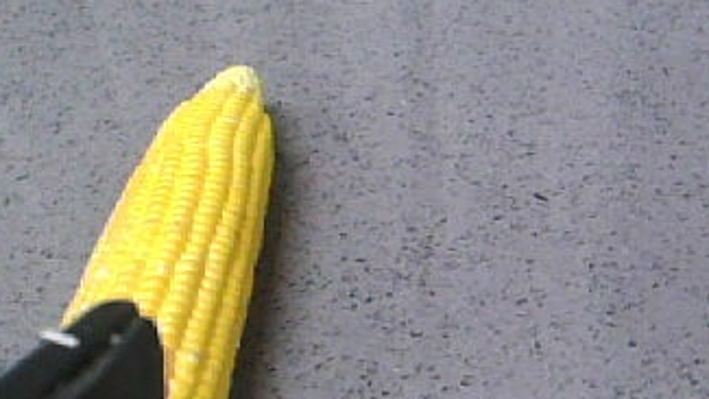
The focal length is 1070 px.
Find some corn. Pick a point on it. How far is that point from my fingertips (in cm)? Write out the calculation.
Where the fingertips would meet: pixel (515, 369), depth: about 11.7 cm
Corn: pixel (182, 236), depth: about 32.2 cm
Ahead = object depth - fingertip depth = 32.2 - 11.7 = 20.5 cm
Right of the fingertips: about -9.4 cm
Down from the fingertips: about 1.6 cm
Distance = sqrt(ahead^2 + right^2 + down^2) = sqrt(20.5^2 + (-9.4)^2 + 1.6^2) = 22.6 cm
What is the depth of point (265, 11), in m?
0.51
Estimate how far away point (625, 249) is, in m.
0.38
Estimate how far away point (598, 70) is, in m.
0.47
